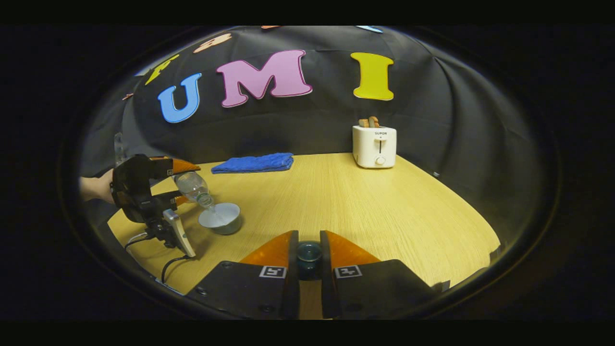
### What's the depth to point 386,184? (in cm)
about 37.4 cm

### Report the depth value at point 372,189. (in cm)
about 36.1 cm

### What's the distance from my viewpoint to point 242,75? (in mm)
about 449 mm

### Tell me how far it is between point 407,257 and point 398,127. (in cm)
about 60.3 cm

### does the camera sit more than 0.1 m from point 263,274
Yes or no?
no

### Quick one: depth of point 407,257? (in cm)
about 15.7 cm

